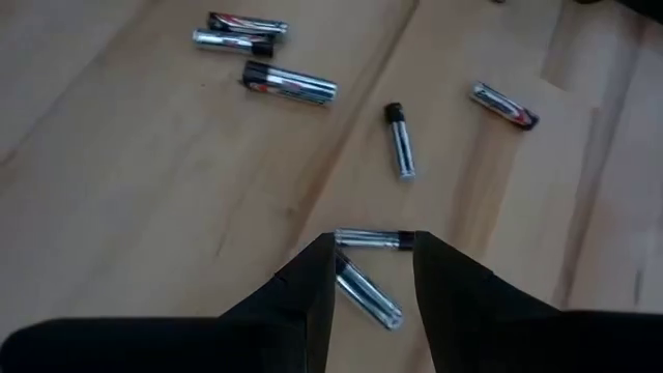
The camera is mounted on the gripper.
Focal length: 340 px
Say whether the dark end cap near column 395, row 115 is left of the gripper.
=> No.
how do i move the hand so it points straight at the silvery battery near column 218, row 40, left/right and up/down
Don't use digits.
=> Seven centimetres left, then seven centimetres up.
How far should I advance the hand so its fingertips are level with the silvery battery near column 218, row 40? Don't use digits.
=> Ten centimetres.
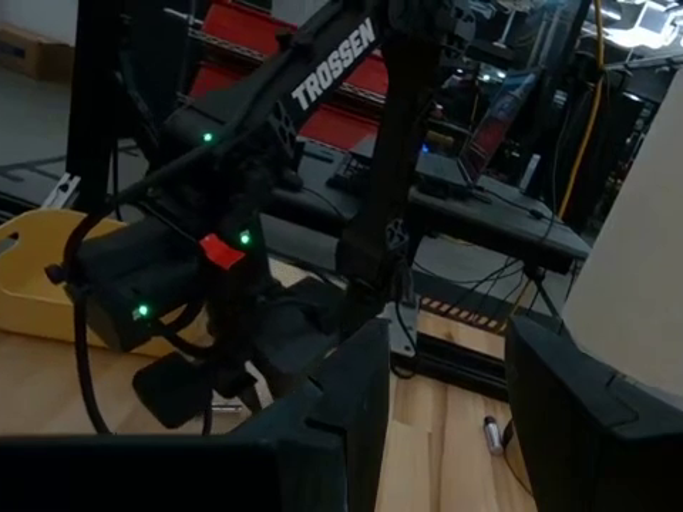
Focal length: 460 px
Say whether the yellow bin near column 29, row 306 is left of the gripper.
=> Yes.
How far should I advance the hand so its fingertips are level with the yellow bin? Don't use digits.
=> Twenty-seven centimetres.
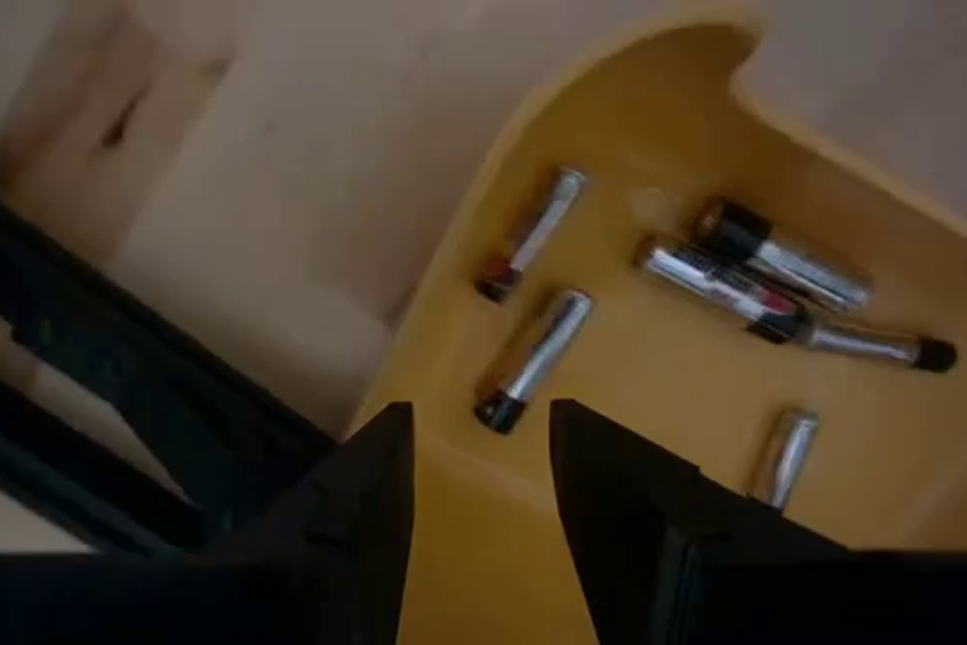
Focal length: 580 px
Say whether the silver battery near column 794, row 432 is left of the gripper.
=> No.
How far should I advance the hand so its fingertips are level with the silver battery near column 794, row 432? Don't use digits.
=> Six centimetres.
